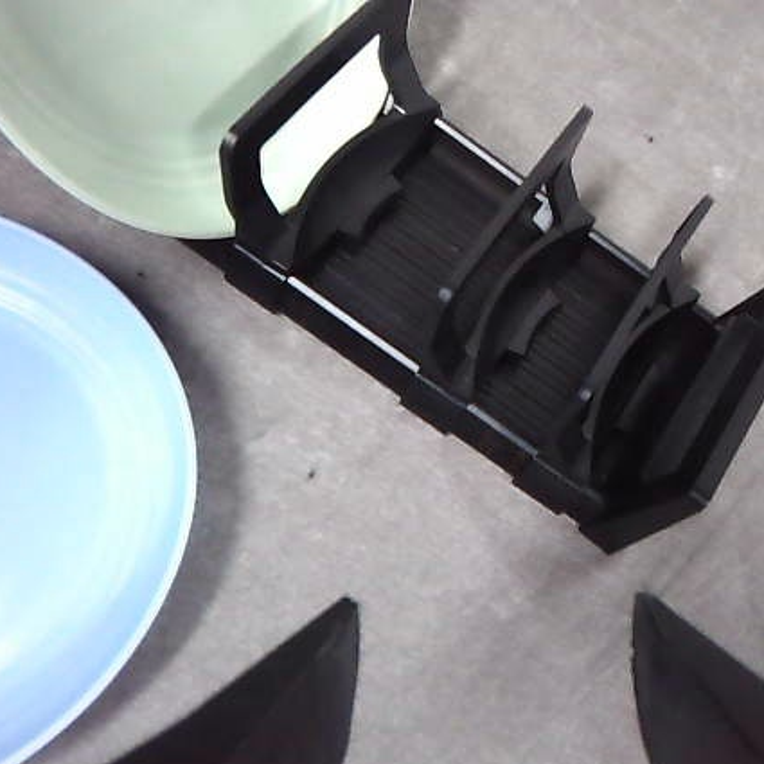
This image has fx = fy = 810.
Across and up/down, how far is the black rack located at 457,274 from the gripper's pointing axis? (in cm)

The in-plane displacement from the gripper axis to the black rack located at 457,274 amounts to 1.3cm to the left and 2.4cm up.

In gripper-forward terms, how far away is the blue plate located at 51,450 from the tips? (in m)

About 0.155m, forward only.

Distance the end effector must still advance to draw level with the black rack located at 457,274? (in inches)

Still 6.3in.

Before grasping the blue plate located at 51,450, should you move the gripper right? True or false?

false

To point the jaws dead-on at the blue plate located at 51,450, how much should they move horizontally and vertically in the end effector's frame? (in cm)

Move the gripper 15.3cm to the left and 3.6cm down.

